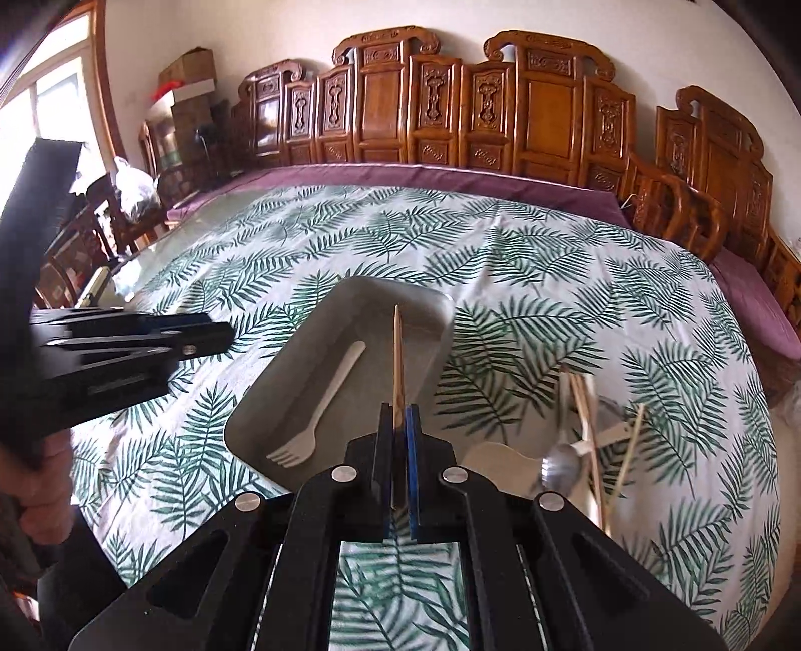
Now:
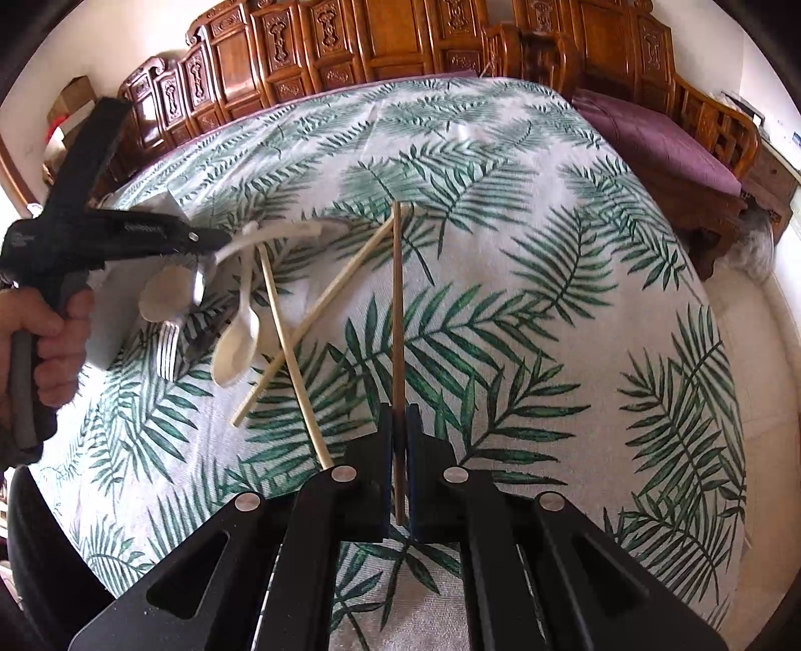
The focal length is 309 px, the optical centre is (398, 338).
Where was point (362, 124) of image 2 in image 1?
[603, 284]
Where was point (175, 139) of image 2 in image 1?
[293, 156]
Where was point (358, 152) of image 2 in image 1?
[622, 333]
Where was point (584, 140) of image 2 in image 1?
[741, 353]
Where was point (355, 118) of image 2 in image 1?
[589, 268]
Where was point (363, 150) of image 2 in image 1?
[625, 333]
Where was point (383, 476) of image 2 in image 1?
on the gripper
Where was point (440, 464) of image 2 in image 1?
on the gripper
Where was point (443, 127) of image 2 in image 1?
[669, 322]
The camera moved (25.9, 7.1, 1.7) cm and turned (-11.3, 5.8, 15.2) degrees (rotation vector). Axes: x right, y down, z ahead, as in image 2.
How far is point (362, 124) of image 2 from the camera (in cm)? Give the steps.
Same point in image 1: (603, 284)
Lens distortion: too large to triangulate
Depth by eye ≈ 33.6 cm
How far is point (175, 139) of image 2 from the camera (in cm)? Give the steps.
Same point in image 1: (293, 156)
Lens distortion: too large to triangulate
Depth by eye ≈ 105.4 cm
